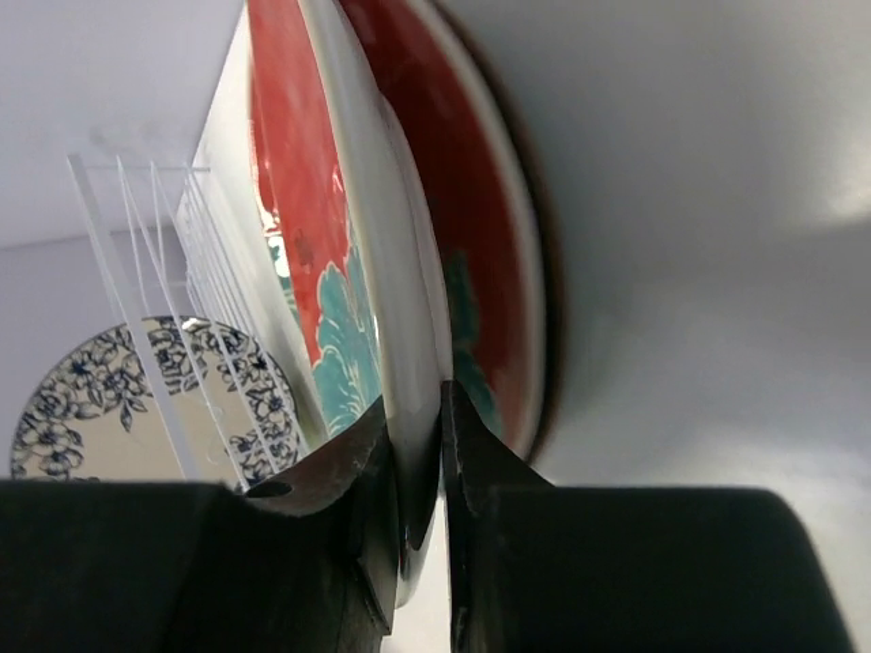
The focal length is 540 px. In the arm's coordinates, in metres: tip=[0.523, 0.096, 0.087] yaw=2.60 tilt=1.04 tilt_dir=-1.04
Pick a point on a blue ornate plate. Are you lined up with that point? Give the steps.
Blue ornate plate: pixel (89, 425)
Going straight down, the gripper lands at: (580, 336)
Gap right in the image ≈ -0.344 m
Gap up in the image ≈ -0.179 m
Image right, in the arm's axes = (cos(yaw), sin(yaw)) = (cos(2.60), sin(2.60)) = (-0.857, 0.516)
Image up, in the arm's axes = (-sin(yaw), cos(yaw)) = (-0.516, -0.857)
Move = gap right × image right + gap up × image up = -0.344 × (-0.857, 0.516) + (-0.179) × (-0.516, -0.857) = (0.387, -0.024) m
Goal = tip + move = (0.523, 0.096) + (0.387, -0.024) = (0.910, 0.072) m
Distance to move = √(0.387² + (-0.024)²) = 0.388 m
Lined up (within 0.02 m)? 0.388 ≥ 0.02, so no
